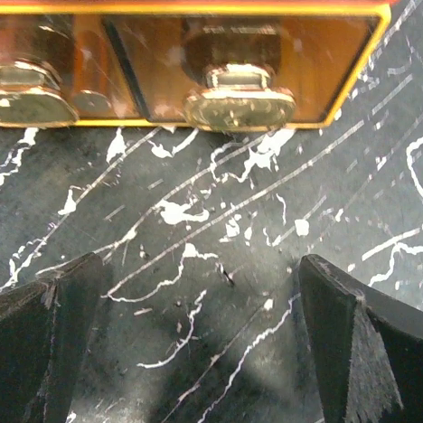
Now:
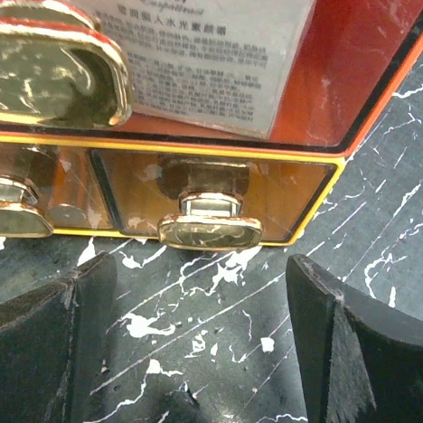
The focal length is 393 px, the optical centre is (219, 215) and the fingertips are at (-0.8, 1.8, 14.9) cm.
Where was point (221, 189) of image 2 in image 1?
[250, 58]
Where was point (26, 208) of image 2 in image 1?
[48, 91]
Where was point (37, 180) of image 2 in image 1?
[55, 63]
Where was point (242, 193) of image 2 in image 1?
[272, 63]
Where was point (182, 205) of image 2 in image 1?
[208, 81]
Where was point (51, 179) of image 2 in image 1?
[69, 59]
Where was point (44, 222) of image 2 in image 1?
[68, 108]
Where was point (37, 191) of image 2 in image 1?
[57, 76]
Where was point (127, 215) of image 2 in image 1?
[152, 98]
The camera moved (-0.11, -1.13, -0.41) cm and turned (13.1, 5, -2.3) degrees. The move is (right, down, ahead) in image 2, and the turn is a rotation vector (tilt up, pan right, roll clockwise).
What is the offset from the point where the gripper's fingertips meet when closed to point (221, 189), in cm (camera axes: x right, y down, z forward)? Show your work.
Match in image 1: (250, 58)
Lens distortion: small
Corrected for the turn = (250, 58) rotated by (-13.1, -5, 2.3) degrees = (219, 156)
Disparity in y = 156 − 189 = -33 px
Pixels from centre = 156 − 215 = -59 px
Depth = (focal length × move down − pixels from centre × move ahead) / disparity = (393 × (-1.13) − (-59) × (-0.41)) / (-33) = (-444.09 − 24.19) / (-33) = -468.28 / (-33) = 14.2 cm
Right of the camera = (x − centre x) × depth / focal length = (221 − 219) × 14.2 / 393 = 0.1 cm
Down from the camera = (y − centre y) × depth / focal length = (189 − 215) × 14.2 / 393 = -0.9 cm
From the fingertips = (right, down, depth) − fingertips = (0.1, -0.9, 14.2) − (-0.8, 1.8, 14.9) = (0.9, -2.7, -0.7) cm
Would the fingertips close on that exact spot? no
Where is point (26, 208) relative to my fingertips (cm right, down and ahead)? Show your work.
Match in image 1: (48, 91)
Lens distortion: small
Corrected for the turn = (48, 91) rotated by (-13.1, -5, 2.3) degrees = (18, 174)
Disparity in y = 174 − 208 = -34 px
Pixels from centre = 174 − 215 = -41 px
Depth = (focal length × move down − pixels from centre × move ahead) / disparity = (393 × (-1.13) − (-41) × (-0.41)) / (-34) = (-444.09 − 16.81) / (-34) = -460.9 / (-34) = 13.6 cm
Right of the camera = (x − centre x) × depth / focal length = (26 − 219) × 13.6 / 393 = -6.7 cm
Down from the camera = (y − centre y) × depth / focal length = (208 − 215) × 13.6 / 393 = -0.2 cm
From the fingertips = (right, down, depth) − fingertips = (-6.7, -0.2, 13.6) − (-0.8, 1.8, 14.9) = (-5.9, -2.0, -1.3) cm
Would the fingertips close on that exact spot? no
